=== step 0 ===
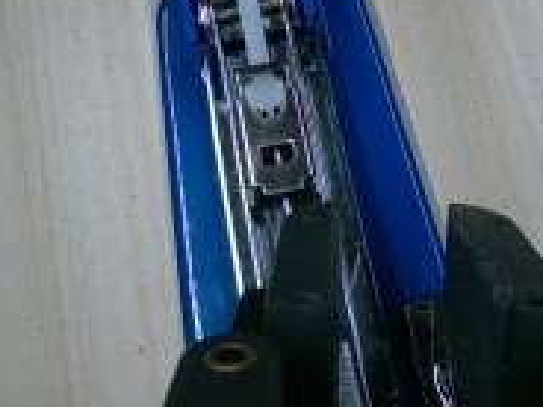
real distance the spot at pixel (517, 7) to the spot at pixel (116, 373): 13cm
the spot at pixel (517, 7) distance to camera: 15cm
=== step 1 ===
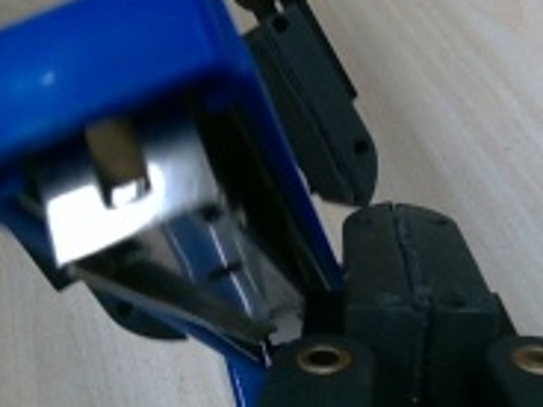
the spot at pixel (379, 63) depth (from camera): 21cm
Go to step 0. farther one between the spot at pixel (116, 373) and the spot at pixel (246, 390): the spot at pixel (116, 373)
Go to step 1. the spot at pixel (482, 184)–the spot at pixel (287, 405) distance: 14cm
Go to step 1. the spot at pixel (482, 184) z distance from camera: 18cm
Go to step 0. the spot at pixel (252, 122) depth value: 12cm
